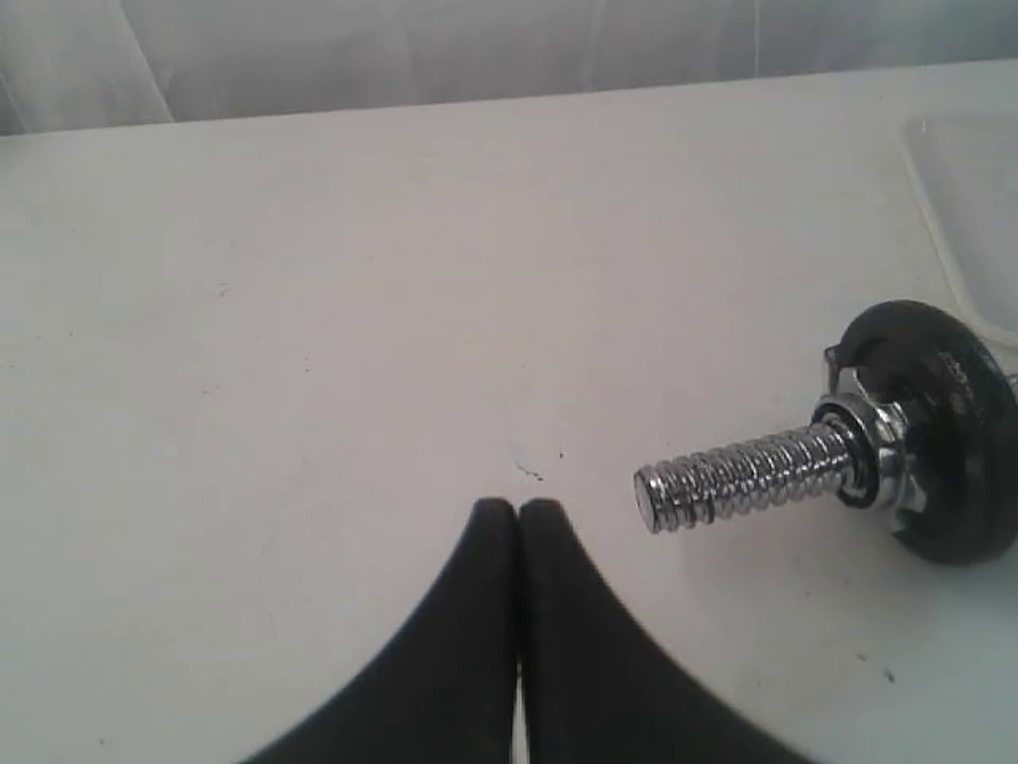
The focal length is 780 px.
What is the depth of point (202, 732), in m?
0.258
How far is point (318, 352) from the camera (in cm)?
42.7
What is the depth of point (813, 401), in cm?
35.4
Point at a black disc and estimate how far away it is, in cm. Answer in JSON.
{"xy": [913, 354], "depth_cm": 25.6}
